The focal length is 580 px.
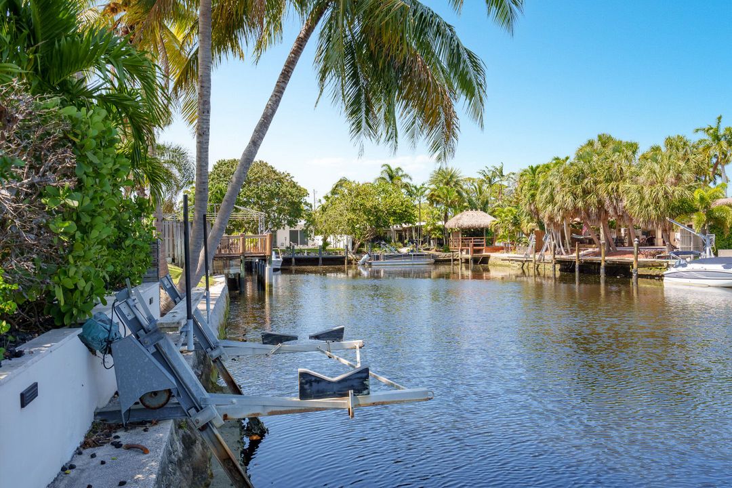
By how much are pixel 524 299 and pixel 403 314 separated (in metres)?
6.82

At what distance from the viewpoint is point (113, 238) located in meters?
6.42

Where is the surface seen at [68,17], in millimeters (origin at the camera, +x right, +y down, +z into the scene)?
(-3038, -2305, 5914)

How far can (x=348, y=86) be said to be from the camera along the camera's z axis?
11.3 meters

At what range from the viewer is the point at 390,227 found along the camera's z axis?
5403cm

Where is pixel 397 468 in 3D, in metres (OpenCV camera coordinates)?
(0.39, 2.78, 7.19)

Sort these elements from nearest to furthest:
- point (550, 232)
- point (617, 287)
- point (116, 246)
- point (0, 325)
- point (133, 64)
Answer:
point (0, 325) < point (133, 64) < point (116, 246) < point (617, 287) < point (550, 232)

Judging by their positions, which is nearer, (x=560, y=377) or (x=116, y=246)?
(x=116, y=246)

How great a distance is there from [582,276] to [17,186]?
3606 centimetres

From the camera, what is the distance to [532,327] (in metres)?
17.4

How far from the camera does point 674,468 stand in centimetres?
712

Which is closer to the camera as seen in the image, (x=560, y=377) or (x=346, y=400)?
(x=346, y=400)

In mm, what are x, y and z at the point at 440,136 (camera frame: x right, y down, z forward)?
(1419, -2035, 10984)

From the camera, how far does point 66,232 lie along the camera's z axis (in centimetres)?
467

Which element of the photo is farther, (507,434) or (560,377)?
(560,377)

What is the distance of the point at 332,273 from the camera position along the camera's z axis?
41.2 meters

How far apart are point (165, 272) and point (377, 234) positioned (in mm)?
40346

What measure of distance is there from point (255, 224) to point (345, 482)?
1624 inches

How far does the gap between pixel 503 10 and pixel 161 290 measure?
1100cm

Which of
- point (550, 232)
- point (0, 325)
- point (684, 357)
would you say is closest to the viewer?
point (0, 325)

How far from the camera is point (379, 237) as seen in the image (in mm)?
63531

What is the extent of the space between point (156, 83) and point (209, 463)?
4.47m

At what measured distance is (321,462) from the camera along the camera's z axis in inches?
291
